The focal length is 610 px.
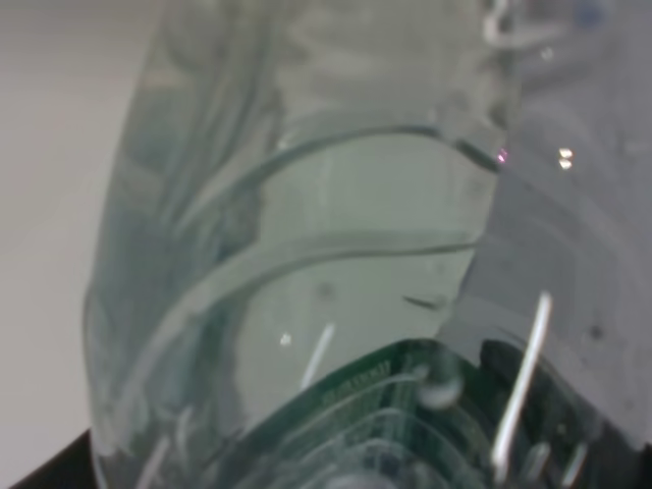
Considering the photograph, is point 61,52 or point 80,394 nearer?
point 61,52

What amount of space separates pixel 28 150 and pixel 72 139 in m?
0.01

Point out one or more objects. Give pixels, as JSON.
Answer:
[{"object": "clear bottle", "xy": [306, 254]}]

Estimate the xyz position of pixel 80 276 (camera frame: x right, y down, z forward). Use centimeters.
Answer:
(-8.2, 1.0, 20.9)

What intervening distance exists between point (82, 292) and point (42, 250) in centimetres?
2.8

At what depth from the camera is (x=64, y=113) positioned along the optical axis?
168 mm

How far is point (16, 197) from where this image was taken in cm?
17.2

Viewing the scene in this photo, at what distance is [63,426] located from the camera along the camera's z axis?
0.834 feet

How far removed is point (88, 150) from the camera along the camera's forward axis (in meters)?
0.18

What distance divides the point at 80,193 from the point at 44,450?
0.13 m

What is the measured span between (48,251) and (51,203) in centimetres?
1.8

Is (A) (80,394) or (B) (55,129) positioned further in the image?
(A) (80,394)

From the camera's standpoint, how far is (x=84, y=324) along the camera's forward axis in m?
0.23

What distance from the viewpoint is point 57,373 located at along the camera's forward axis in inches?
9.08

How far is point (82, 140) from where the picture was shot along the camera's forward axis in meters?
0.18

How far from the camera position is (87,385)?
0.25 meters

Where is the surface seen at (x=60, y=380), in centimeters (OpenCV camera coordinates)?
(-10.0, 5.0, 23.4)
